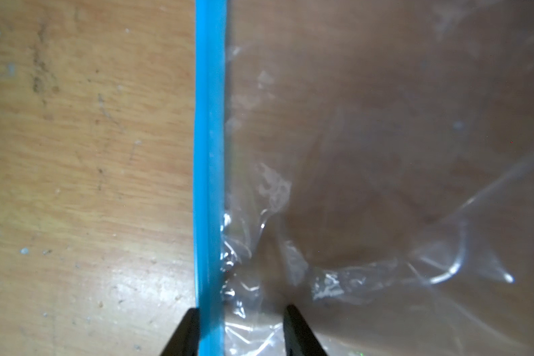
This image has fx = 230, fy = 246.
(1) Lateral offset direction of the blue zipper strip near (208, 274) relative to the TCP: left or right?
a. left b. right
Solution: a
